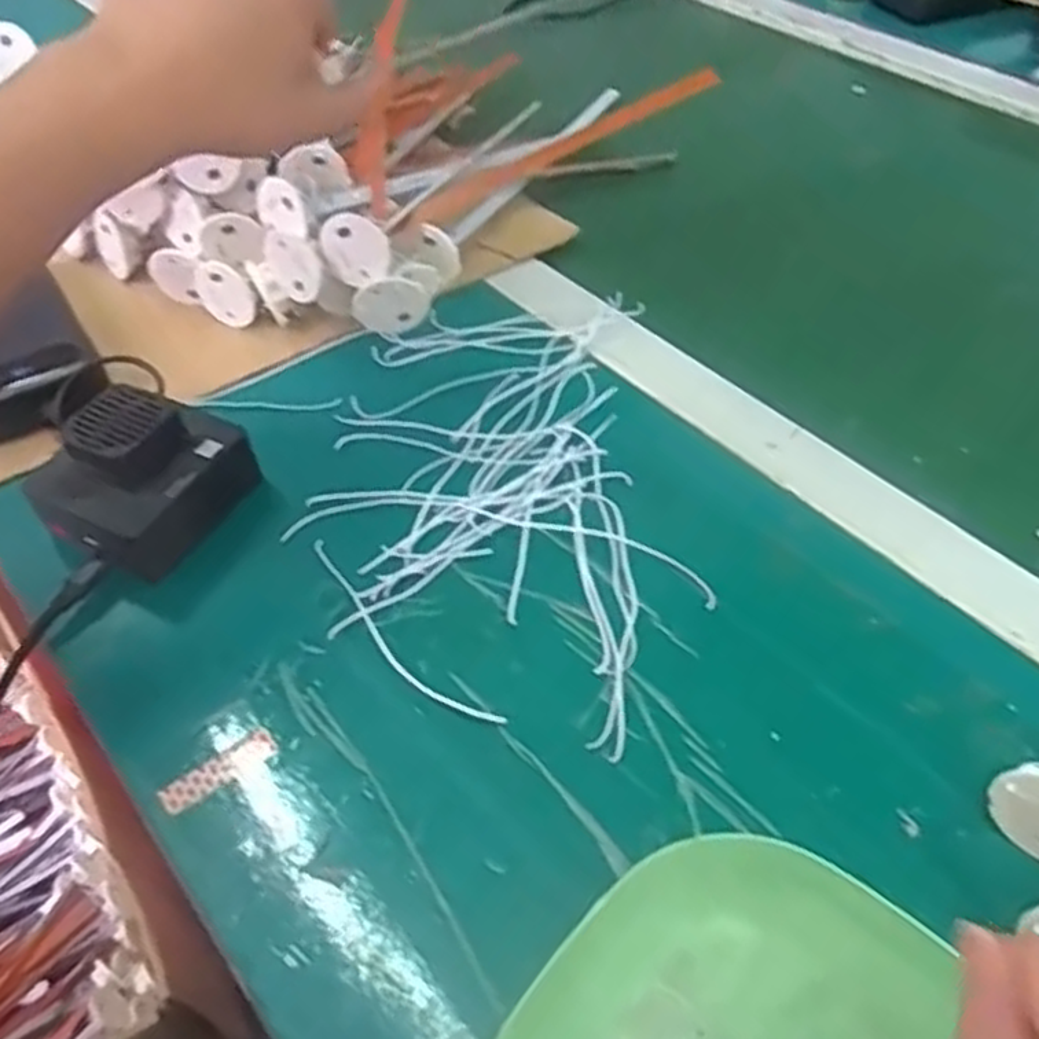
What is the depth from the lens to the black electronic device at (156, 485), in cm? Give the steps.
Opposite edges: (206, 412), (77, 545)
True span parallel to the image plane ≈ 8.4 cm
Span in the image = √((206 - 77)² + (545 - 412)²) = 185 px
Focal length ≈ 950 px
Distance from the camera = focal length · true span / span in the image = 950 · 8.4 / 185 = 43.1 cm
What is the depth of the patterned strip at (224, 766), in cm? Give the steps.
Opposite edges: (162, 807), (273, 738)
True span parallel to the image plane ≈ 4.9 cm
Span in the image = √((273 - 162)² + (807 - 738)²) = 131 px
Distance from the camera = focal length · true span / span in the image = 950 · 4.9 / 131 = 35.5 cm
